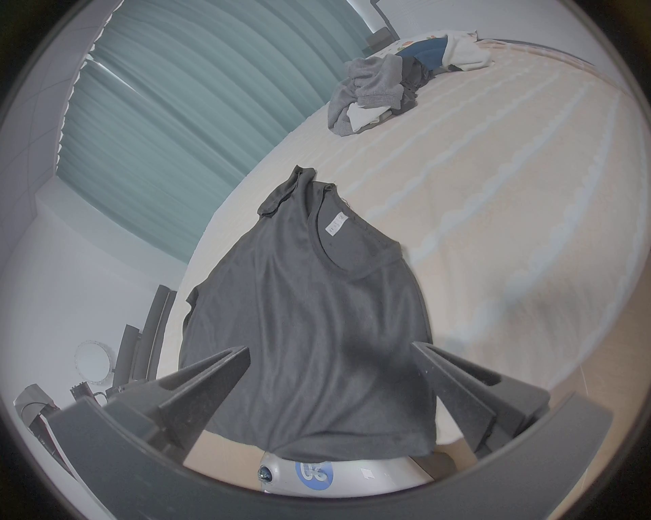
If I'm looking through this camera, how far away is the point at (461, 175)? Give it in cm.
Around 14.3 centimeters.
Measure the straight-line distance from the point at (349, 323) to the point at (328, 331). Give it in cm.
I get 2.3 centimeters.
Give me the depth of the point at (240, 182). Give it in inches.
About 48.0 inches from the camera.
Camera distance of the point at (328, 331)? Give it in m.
Estimated at 0.154 meters.
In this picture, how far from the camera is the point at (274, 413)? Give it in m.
0.139 meters from the camera.
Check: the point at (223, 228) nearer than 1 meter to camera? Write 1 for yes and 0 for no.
1
